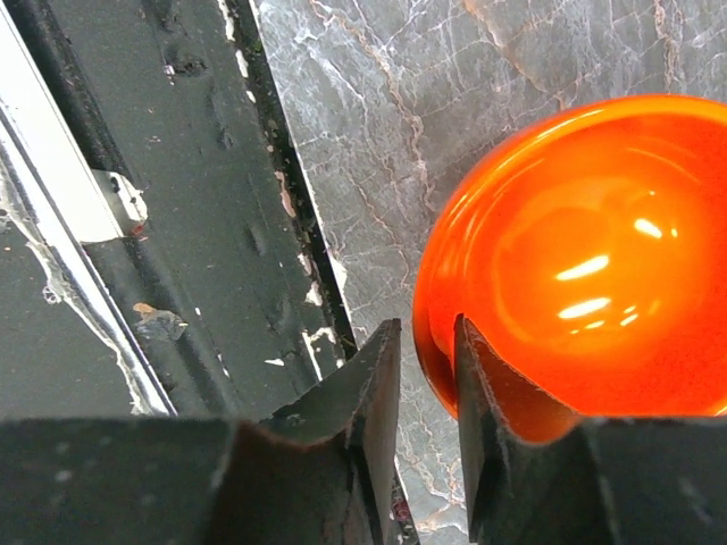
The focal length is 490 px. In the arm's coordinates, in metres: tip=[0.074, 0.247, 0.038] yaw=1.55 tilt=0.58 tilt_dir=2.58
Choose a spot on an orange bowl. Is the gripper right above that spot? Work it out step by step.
Orange bowl: at (627, 249)
Where the gripper would land: (427, 329)
Error right in the image ≈ 0.072 m
Error up in the image ≈ 0.017 m
Image right, in the arm's axes = (cos(yaw), sin(yaw)) = (cos(1.55), sin(1.55)) = (0.021, 1.000)
Image up, in the arm's axes = (-sin(yaw), cos(yaw)) = (-1.000, 0.021)
Move = error right · image right + error up · image up = 0.072 · (0.021, 1.000) + 0.017 · (-1.000, 0.021) = (-0.015, 0.072) m
Target = tip + move = (0.074, 0.247) + (-0.015, 0.072) = (0.059, 0.319) m
Length of the move = √((-0.015)² + 0.072²) = 0.074 m
Lined up (within 0.02 m)? 0.074 ≥ 0.02, so no
